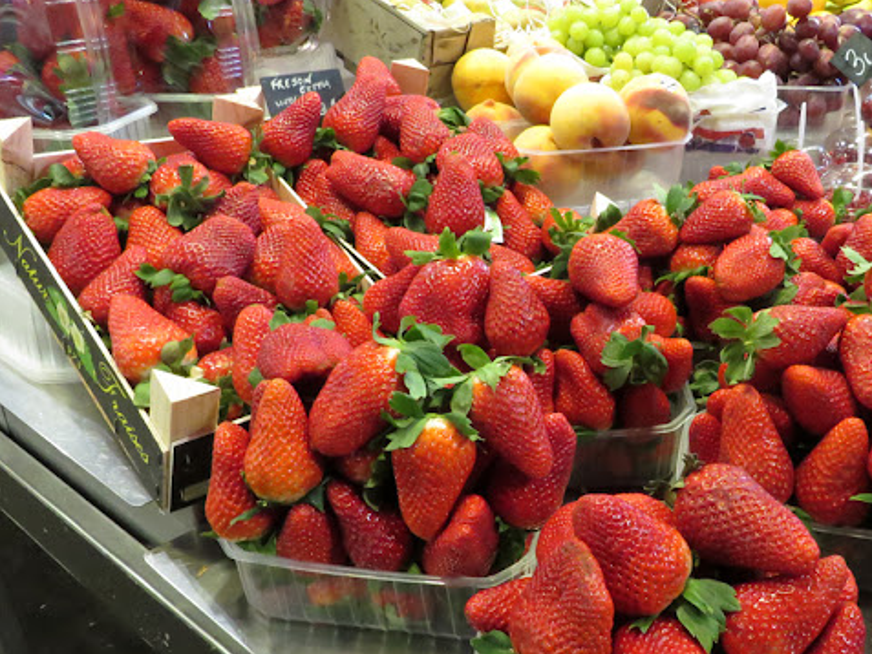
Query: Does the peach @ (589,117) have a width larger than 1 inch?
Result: yes
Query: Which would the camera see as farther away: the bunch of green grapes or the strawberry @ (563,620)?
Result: bunch of green grapes
